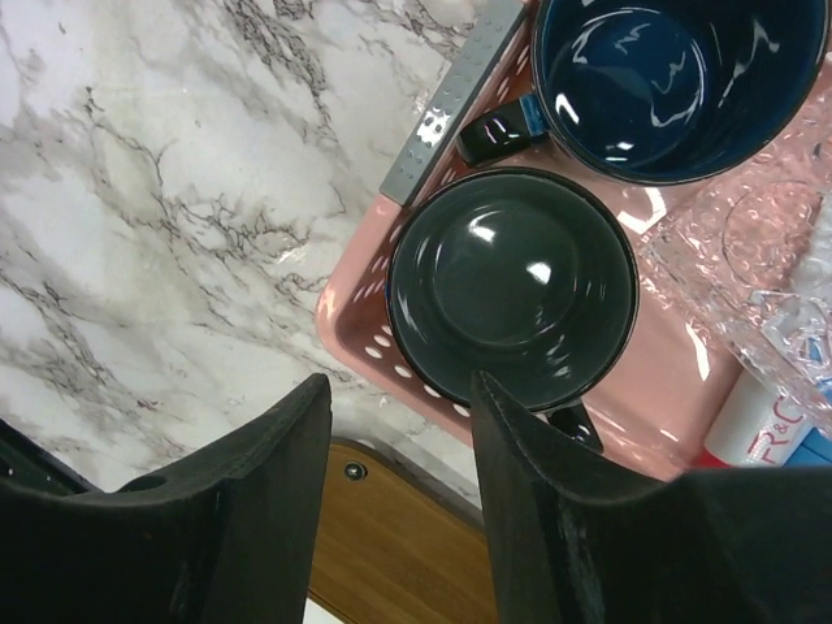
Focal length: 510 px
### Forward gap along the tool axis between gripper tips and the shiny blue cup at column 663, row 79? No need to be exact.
around 15cm

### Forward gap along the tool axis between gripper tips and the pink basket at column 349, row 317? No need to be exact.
around 5cm

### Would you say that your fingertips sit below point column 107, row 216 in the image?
yes

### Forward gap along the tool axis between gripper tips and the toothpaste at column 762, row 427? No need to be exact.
around 3cm

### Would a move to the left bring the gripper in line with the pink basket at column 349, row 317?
yes

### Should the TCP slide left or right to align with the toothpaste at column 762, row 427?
right

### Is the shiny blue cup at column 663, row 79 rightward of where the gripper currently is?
yes

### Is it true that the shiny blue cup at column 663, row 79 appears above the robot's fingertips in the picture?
yes

